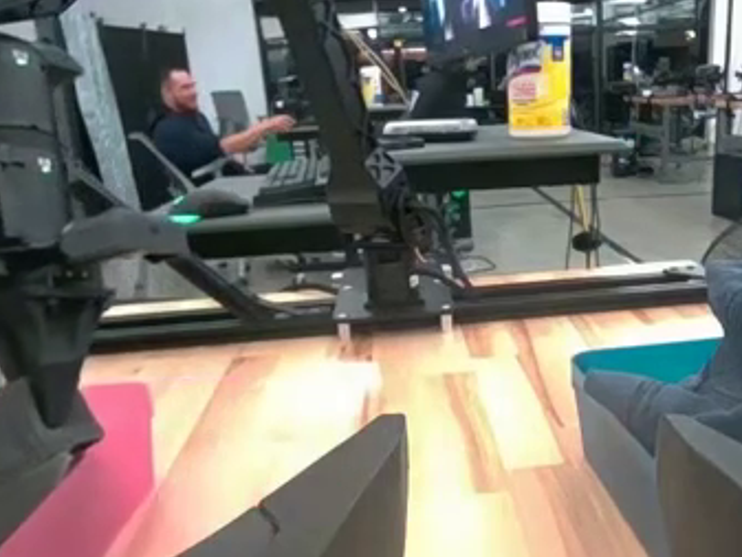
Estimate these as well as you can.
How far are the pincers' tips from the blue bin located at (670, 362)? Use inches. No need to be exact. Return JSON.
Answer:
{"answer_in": 16}
